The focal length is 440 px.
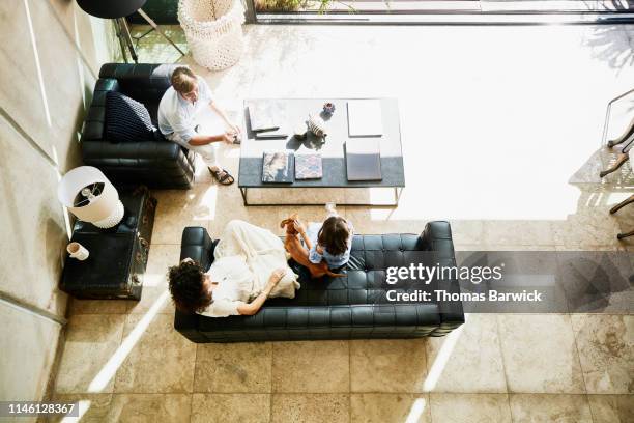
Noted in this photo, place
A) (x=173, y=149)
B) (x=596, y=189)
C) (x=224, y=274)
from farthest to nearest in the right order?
(x=596, y=189), (x=173, y=149), (x=224, y=274)

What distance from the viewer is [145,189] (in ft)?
11.6

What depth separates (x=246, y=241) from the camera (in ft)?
9.78

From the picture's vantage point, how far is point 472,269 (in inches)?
142

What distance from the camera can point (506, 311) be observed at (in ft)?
11.2

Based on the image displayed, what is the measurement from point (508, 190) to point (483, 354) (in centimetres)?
151

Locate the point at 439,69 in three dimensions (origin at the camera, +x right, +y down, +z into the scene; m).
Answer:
(1.29, -1.48, 4.57)

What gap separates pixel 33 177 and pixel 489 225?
355 cm

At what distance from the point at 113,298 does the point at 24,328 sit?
2.12 feet

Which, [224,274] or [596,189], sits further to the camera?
[596,189]

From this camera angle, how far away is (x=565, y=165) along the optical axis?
4.03 meters

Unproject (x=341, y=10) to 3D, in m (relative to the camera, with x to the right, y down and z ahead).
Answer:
(0.27, -2.21, 4.80)

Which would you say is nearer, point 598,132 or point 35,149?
point 35,149

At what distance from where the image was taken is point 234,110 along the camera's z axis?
14.1ft

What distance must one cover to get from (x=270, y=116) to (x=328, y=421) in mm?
2372

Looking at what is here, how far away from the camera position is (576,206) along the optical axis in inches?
151

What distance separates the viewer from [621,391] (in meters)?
3.12

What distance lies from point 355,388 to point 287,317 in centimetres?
96

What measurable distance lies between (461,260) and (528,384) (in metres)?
1.02

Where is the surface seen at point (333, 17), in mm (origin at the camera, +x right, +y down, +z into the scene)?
(177, -2146, 4809)

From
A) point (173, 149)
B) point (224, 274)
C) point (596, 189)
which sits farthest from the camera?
point (596, 189)

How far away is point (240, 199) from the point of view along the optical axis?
389cm

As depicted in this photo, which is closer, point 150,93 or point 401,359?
point 401,359
